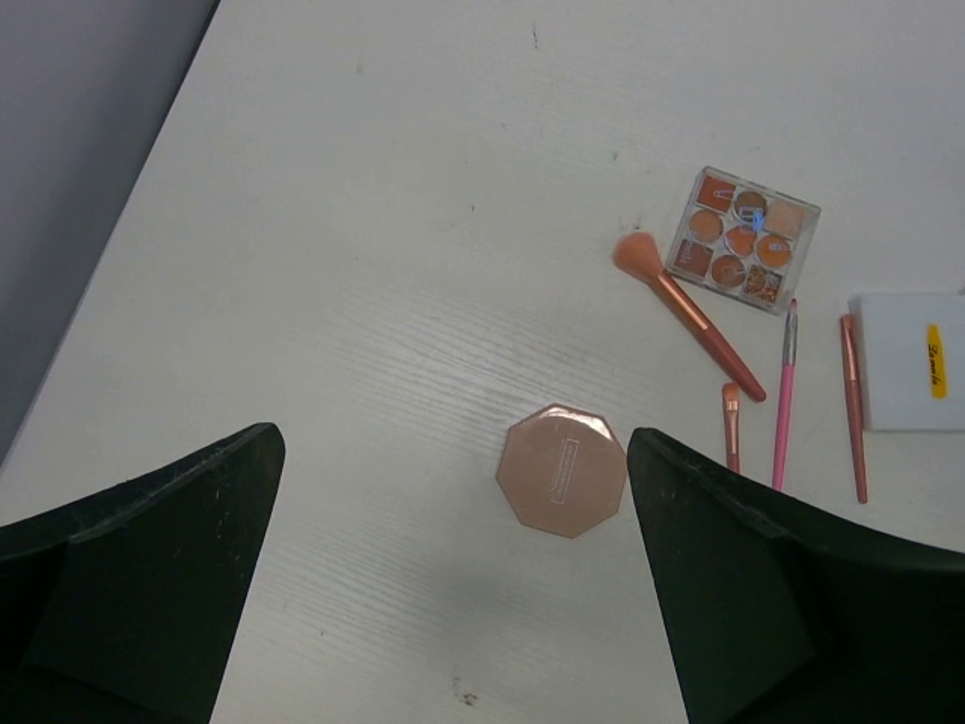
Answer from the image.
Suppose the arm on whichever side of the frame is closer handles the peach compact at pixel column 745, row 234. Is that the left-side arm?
No.

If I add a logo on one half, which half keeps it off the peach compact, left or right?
Left.

